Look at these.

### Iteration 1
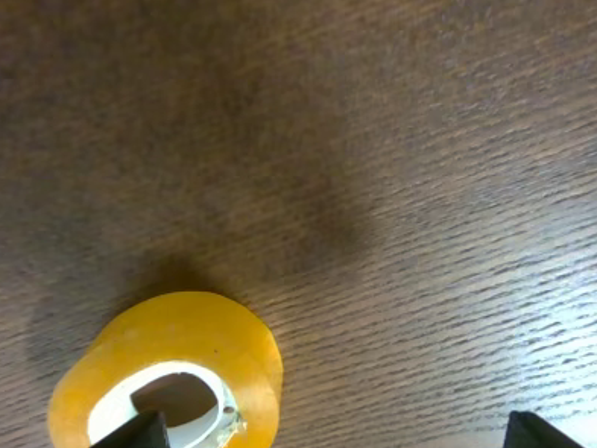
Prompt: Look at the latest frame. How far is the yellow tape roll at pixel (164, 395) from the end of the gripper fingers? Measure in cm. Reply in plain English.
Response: I'd put it at 6.5 cm.


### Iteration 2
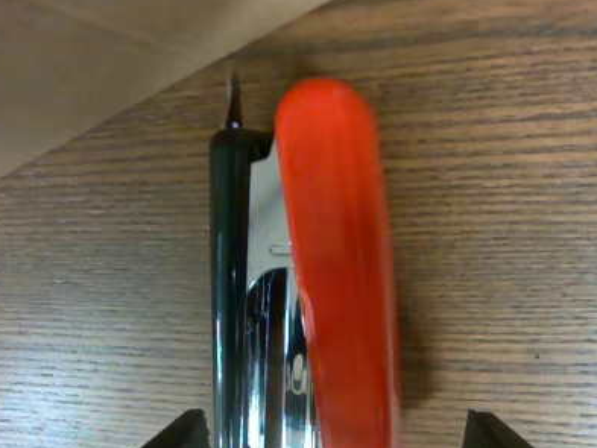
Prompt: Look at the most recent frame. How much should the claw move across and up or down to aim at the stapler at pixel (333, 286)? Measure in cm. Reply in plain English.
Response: The offset is 0.1 cm left and 2.8 cm up.

